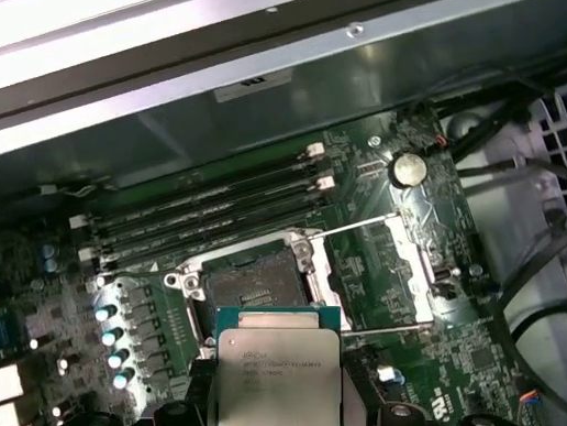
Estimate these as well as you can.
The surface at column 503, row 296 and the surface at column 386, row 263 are 6.6 centimeters apart.
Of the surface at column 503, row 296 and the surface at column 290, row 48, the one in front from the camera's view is the surface at column 290, row 48.
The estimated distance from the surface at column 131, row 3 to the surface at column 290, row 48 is 22.3 centimeters.
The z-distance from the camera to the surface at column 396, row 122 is 27.9 centimeters.
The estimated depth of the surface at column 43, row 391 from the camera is 25.7 centimeters.
